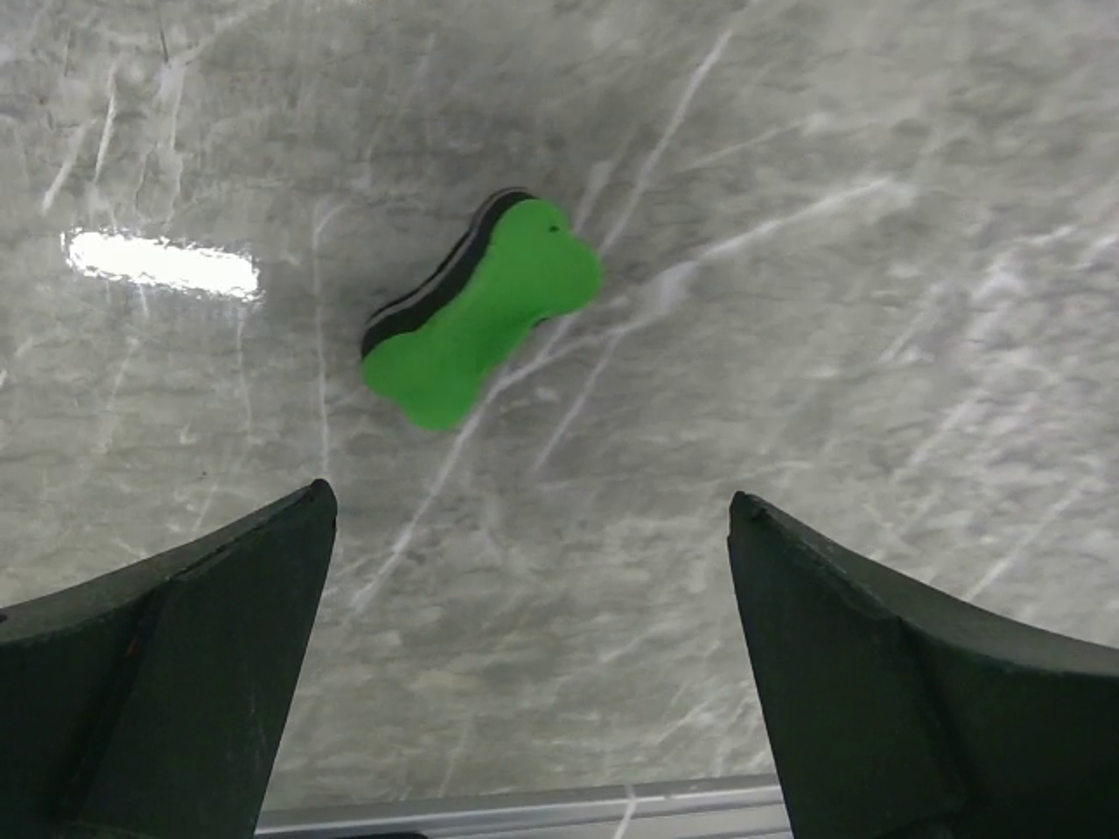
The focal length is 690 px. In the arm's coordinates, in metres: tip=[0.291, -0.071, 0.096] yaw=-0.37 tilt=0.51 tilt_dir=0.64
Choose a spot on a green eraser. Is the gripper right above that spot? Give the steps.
Green eraser: at (481, 315)
Spot straight below the gripper: (476, 388)
Gap right in the image ~ 0.002 m
Gap up in the image ~ 0.023 m
Image right, in the arm's axes = (cos(yaw), sin(yaw)) = (cos(-0.37), sin(-0.37)) = (0.932, -0.362)
Image up, in the arm's axes = (-sin(yaw), cos(yaw)) = (0.362, 0.932)
Move = gap right * image right + gap up * image up = 0.002 * (0.932, -0.362) + 0.023 * (0.362, 0.932) = (0.010, 0.021) m
Goal = tip + move = (0.291, -0.071) + (0.010, 0.021) = (0.301, -0.050) m
Length of the move = sqrt(0.010**2 + 0.021**2) = 0.023 m
Lined up (within 0.02 m)? 0.023 >= 0.02, so no
